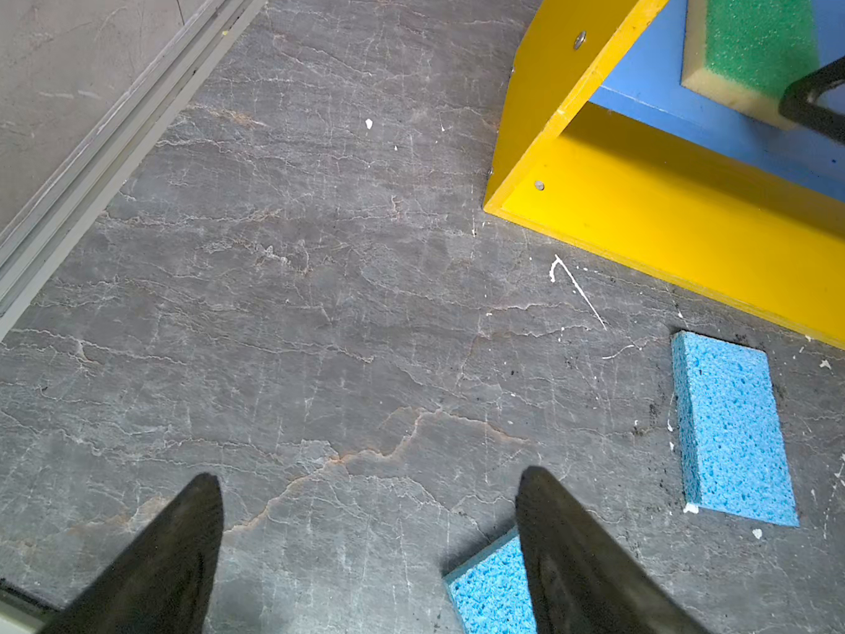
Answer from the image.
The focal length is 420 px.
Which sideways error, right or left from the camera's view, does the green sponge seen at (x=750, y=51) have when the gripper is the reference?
right

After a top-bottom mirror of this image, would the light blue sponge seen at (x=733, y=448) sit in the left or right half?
right

